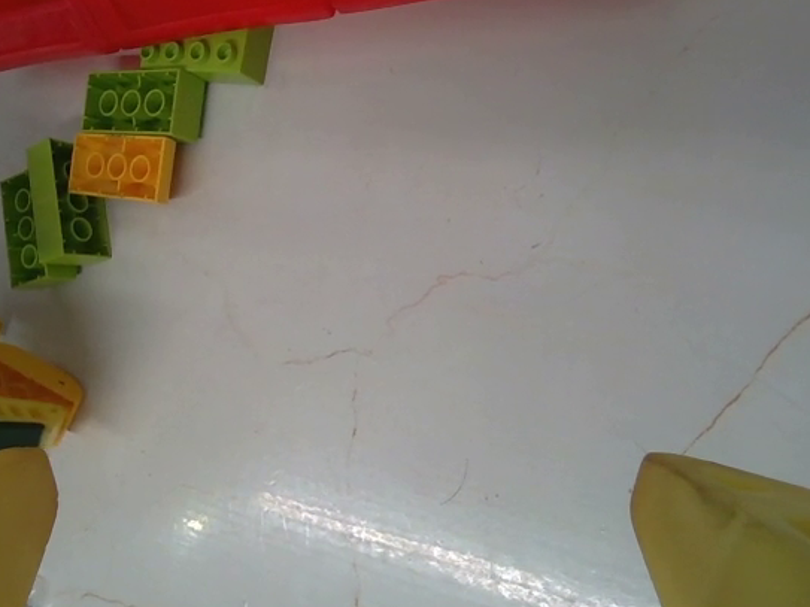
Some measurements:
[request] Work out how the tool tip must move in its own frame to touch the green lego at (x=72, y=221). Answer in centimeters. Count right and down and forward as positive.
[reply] [-14.1, 4.2, 21.4]
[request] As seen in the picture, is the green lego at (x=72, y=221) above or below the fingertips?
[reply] above
